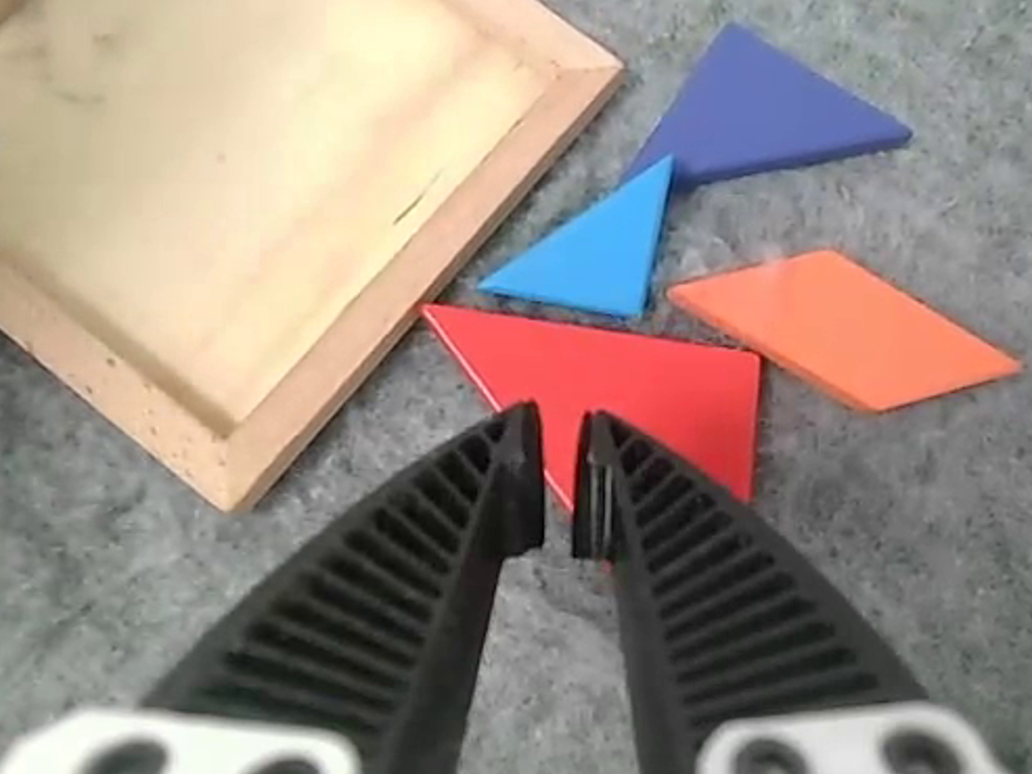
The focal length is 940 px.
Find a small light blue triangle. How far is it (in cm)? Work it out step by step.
Location: (591, 264)
Opposite edges: (573, 220), (636, 314)
Size in pixels = sqrt((636 - 573)^2 + (314 - 220)^2) = 113 px
Real size ≈ 2.3 cm
Depth = focal length * real size / size in pixels = 940 * 2.3 / 113 = 19.1 cm
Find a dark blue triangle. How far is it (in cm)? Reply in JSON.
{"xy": [750, 111], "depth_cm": 20.8}
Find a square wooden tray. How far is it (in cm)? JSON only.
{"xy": [239, 105], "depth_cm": 20.4}
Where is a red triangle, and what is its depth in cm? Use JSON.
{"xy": [689, 394], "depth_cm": 18.6}
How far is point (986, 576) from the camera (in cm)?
18.8
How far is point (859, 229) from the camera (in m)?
0.209
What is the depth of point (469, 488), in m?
0.115
